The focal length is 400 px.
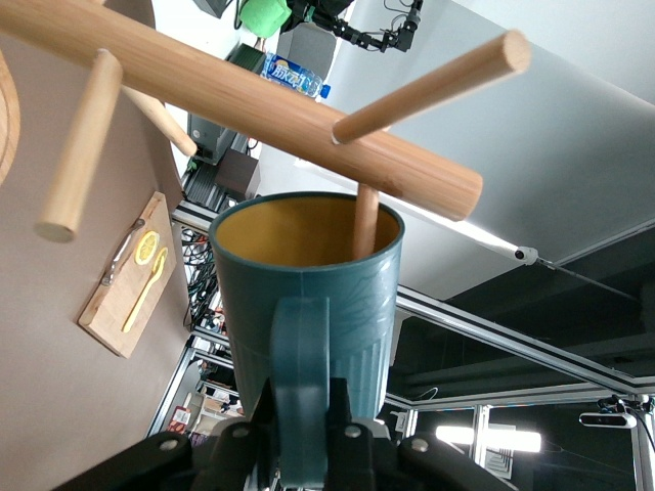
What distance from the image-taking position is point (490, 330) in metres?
0.918

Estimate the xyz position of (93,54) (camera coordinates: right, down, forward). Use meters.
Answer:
(-0.089, -0.074, 0.148)

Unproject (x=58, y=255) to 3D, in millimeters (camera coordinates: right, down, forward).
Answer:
(-299, 6, 433)

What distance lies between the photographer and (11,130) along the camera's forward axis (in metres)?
0.286

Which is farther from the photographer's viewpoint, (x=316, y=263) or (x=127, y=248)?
(x=127, y=248)

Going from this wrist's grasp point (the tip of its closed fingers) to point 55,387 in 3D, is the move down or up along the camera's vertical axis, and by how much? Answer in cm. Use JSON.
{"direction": "down", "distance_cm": 13.5}

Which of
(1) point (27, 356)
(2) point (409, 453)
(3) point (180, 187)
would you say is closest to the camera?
(2) point (409, 453)

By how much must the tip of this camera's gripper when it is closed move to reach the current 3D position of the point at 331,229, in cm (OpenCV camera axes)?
(1.1, -7.2, 3.2)

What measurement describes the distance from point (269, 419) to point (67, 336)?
1.752 ft

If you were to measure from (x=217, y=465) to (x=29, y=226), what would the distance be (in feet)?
1.233

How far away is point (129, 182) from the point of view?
1.774ft

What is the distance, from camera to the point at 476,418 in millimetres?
1512

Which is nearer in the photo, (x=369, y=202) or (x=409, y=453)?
(x=409, y=453)

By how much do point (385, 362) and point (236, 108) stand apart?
0.120 meters

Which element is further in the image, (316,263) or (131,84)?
(316,263)

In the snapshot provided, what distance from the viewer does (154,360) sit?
1242 mm

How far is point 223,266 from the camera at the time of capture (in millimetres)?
139

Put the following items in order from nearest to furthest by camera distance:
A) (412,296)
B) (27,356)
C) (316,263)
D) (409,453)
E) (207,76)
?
(409,453) < (207,76) < (316,263) < (27,356) < (412,296)

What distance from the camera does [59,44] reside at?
0.147 metres

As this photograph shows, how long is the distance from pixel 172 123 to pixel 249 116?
0.269 feet

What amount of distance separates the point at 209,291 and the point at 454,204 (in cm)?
164.6

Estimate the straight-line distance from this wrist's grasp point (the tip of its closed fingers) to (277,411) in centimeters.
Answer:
4.4

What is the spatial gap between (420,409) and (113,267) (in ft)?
5.730

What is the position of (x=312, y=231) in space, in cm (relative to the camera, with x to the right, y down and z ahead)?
(-0.9, -0.9, 19.6)

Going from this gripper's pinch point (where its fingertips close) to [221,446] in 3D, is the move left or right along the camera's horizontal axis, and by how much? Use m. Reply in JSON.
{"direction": "left", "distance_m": 0.020}

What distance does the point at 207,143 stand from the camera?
75.0cm

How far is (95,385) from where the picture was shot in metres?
0.745
